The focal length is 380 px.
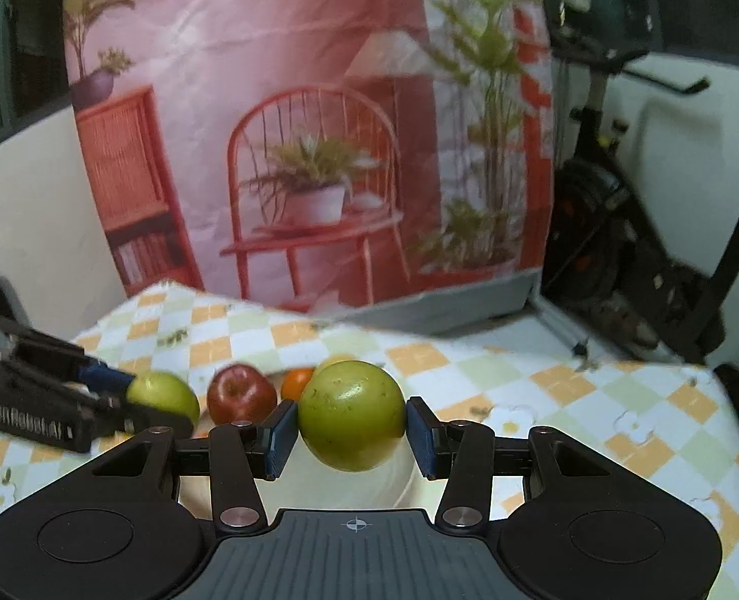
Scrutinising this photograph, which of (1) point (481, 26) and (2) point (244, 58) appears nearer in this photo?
(2) point (244, 58)

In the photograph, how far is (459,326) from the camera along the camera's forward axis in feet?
4.04

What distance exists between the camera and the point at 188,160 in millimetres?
736

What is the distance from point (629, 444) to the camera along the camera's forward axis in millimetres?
253

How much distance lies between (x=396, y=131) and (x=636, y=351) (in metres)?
1.01

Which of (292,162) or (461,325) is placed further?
(461,325)

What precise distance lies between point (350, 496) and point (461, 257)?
2.975ft

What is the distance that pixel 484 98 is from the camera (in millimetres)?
870

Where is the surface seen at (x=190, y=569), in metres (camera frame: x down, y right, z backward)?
(0.039, -0.025, -0.039)

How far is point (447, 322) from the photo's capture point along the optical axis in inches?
46.95

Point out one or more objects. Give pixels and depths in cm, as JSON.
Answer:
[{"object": "round green fruit", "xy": [352, 414], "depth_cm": 12.2}]

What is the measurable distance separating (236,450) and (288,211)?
0.84m

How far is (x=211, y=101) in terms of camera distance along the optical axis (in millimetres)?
693

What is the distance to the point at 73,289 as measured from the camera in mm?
1017

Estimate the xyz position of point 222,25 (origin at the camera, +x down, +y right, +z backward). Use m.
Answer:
(-0.606, -0.310, -0.617)

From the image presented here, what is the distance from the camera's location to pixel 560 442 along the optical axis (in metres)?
0.08

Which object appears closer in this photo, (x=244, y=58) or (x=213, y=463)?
(x=213, y=463)

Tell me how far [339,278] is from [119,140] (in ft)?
2.15
